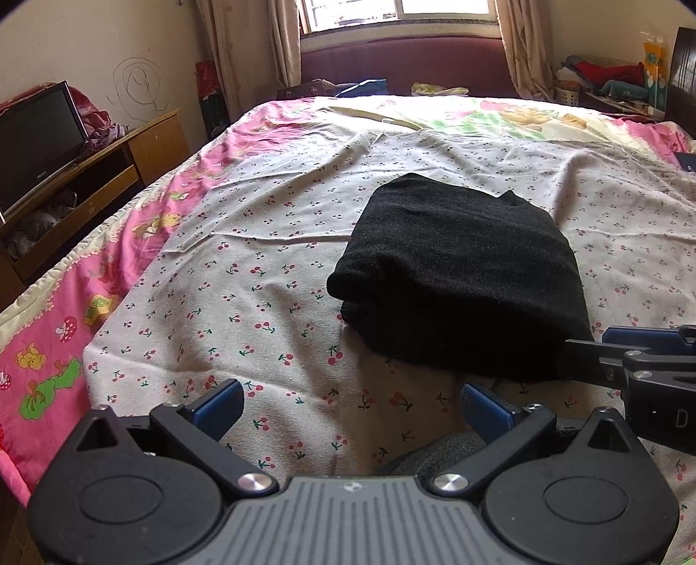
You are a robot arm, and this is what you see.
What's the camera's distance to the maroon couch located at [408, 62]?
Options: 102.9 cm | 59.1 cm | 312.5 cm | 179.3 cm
179.3 cm
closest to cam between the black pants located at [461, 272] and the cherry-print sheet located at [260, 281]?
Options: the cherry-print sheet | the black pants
the black pants
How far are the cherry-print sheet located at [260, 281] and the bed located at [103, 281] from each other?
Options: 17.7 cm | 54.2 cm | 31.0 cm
31.0 cm
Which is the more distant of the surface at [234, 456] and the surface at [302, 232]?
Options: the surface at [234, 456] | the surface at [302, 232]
the surface at [302, 232]
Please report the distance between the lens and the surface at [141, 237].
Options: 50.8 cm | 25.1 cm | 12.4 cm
50.8 cm
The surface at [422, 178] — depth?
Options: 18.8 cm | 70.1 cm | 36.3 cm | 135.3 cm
36.3 cm
